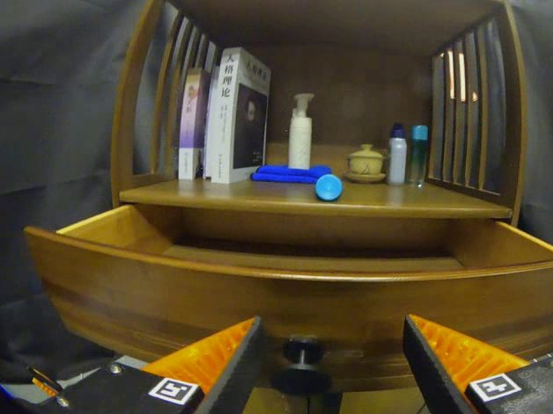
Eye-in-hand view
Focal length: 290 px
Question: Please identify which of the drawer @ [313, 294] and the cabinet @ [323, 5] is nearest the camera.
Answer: The drawer, by the look of it.

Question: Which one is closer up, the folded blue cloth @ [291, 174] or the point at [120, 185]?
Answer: It's the point at [120, 185].

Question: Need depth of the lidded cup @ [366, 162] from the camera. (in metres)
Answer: Maybe 0.523 metres.

